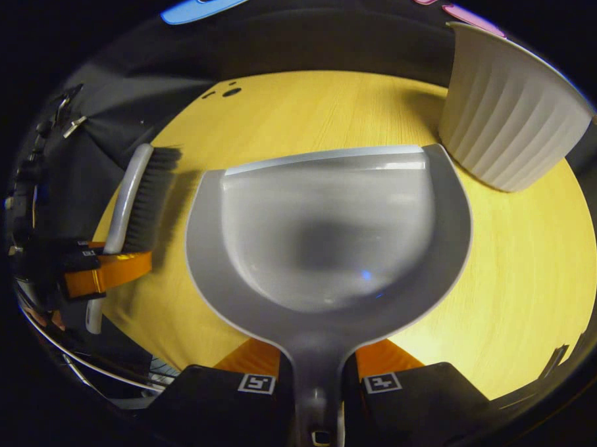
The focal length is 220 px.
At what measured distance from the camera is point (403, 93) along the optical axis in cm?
32.8

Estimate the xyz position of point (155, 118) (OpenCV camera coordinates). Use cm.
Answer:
(-53.7, -44.1, 54.6)

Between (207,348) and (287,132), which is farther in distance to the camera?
(287,132)

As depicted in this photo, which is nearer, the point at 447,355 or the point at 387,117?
the point at 447,355

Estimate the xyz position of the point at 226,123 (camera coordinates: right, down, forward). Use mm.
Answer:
(-148, -229, 364)

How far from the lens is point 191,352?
0.176 meters

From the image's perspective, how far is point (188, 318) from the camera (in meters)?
0.197

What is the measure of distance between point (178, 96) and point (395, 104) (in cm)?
69.6

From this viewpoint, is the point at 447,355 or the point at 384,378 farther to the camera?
the point at 447,355

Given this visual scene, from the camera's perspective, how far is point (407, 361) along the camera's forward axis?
0.069 metres

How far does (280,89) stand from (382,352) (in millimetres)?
550

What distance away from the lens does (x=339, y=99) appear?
33.7 centimetres

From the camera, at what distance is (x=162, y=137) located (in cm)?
43.7

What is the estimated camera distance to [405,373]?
56 millimetres

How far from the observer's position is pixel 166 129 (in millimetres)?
456

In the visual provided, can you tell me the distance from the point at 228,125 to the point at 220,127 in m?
0.021

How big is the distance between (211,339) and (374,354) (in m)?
0.179
